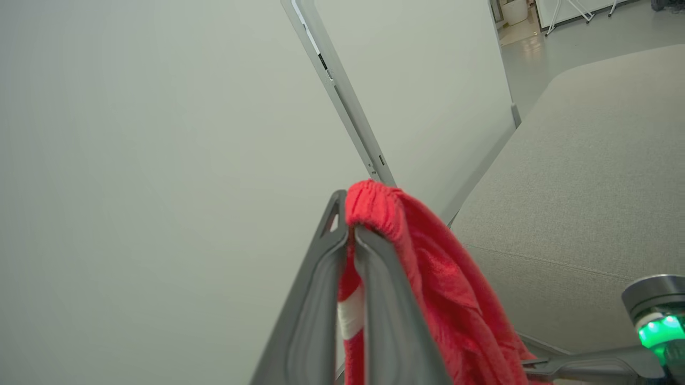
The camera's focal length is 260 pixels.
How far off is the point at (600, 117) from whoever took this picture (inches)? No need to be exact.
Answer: 26
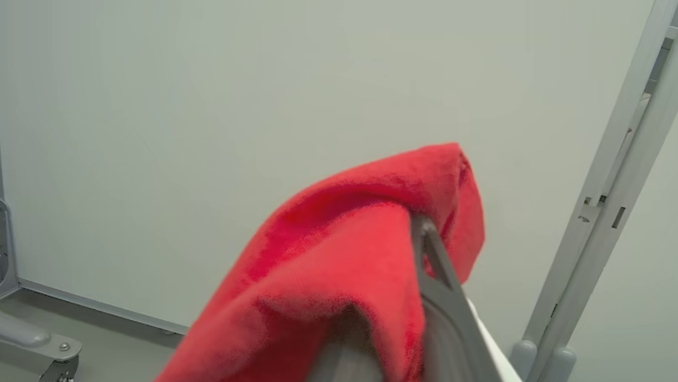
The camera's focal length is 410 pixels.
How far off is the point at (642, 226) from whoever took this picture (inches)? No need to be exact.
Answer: 22
